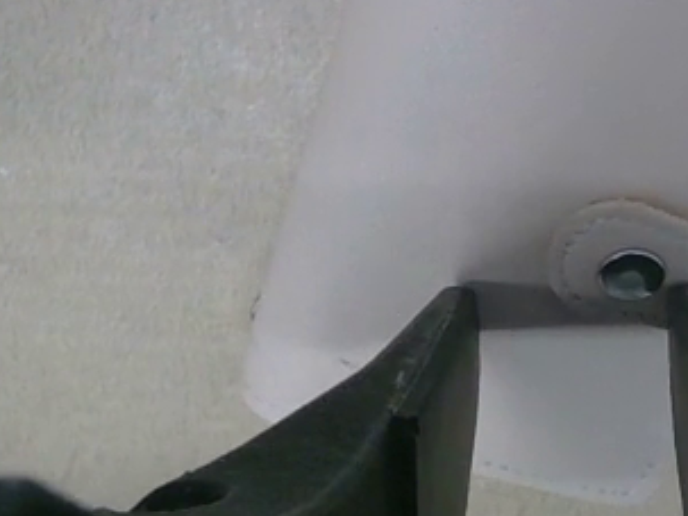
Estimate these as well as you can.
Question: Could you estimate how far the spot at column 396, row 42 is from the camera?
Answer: roughly 14.4 centimetres

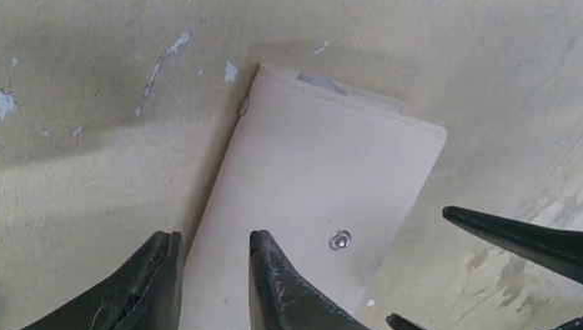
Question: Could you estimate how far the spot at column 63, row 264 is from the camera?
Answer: roughly 17.8 centimetres

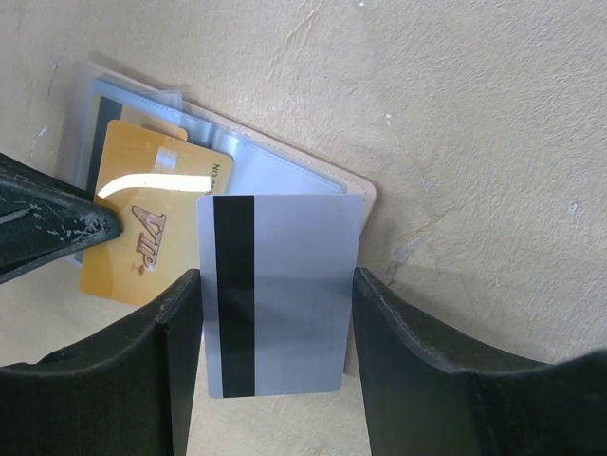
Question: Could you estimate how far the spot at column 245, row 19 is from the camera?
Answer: roughly 16.6 centimetres

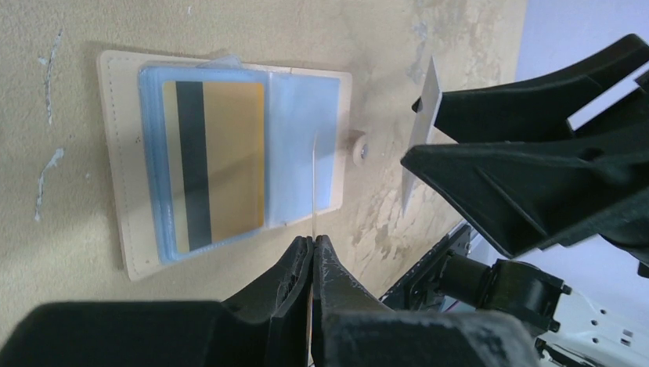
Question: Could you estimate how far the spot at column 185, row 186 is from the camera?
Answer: roughly 17.7 centimetres

